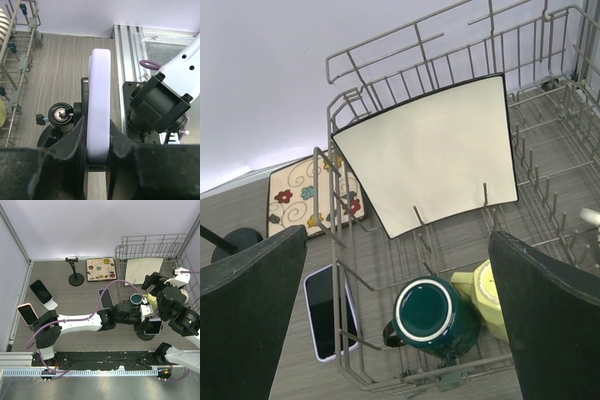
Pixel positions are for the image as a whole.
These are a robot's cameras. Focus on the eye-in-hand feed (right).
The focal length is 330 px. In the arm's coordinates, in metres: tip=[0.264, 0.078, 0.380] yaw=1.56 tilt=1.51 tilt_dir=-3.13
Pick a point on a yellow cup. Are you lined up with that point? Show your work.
Yellow cup: at (488, 292)
Spot straight below the gripper: (485, 369)
Offset right in the picture ≈ 0.026 m
Offset up in the picture ≈ 0.048 m
Picture right, in the arm's axes = (cos(yaw), sin(yaw)) = (cos(1.56), sin(1.56)) = (0.011, 1.000)
Picture up, in the arm's axes = (-sin(yaw), cos(yaw)) = (-1.000, 0.011)
Move = offset right · picture right + offset up · picture up = 0.026 · (0.011, 1.000) + 0.048 · (-1.000, 0.011) = (-0.048, 0.027) m
Target = tip + move = (0.264, 0.078) + (-0.048, 0.027) = (0.216, 0.105) m
Distance to move = √((-0.048)² + 0.027²) = 0.055 m
Lined up (within 0.02 m)? 0.055 ≥ 0.02, so no
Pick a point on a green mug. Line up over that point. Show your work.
Green mug: at (434, 316)
Spot straight below the gripper: (485, 369)
Offset right in the picture ≈ -0.037 m
Offset up in the picture ≈ 0.037 m
Picture right, in the arm's axes = (cos(yaw), sin(yaw)) = (cos(1.56), sin(1.56)) = (0.011, 1.000)
Picture up, in the arm's axes = (-sin(yaw), cos(yaw)) = (-1.000, 0.011)
Move = offset right · picture right + offset up · picture up = -0.037 · (0.011, 1.000) + 0.037 · (-1.000, 0.011) = (-0.037, -0.037) m
Target = tip + move = (0.264, 0.078) + (-0.037, -0.037) = (0.227, 0.041) m
Distance to move = √((-0.037)² + (-0.037)²) = 0.052 m
Lined up before moving (within 0.02 m)? 0.052 ≥ 0.02, so no
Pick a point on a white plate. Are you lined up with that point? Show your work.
White plate: at (430, 163)
Spot straight below the gripper: (485, 369)
Offset right in the picture ≈ -0.023 m
Offset up in the picture ≈ 0.229 m
Picture right, in the arm's axes = (cos(yaw), sin(yaw)) = (cos(1.56), sin(1.56)) = (0.011, 1.000)
Picture up, in the arm's axes = (-sin(yaw), cos(yaw)) = (-1.000, 0.011)
Move = offset right · picture right + offset up · picture up = -0.023 · (0.011, 1.000) + 0.229 · (-1.000, 0.011) = (-0.229, -0.020) m
Target = tip + move = (0.264, 0.078) + (-0.229, -0.020) = (0.035, 0.058) m
Distance to move = √((-0.229)² + (-0.020)²) = 0.230 m
Lined up (within 0.02 m)? 0.230 ≥ 0.02, so no
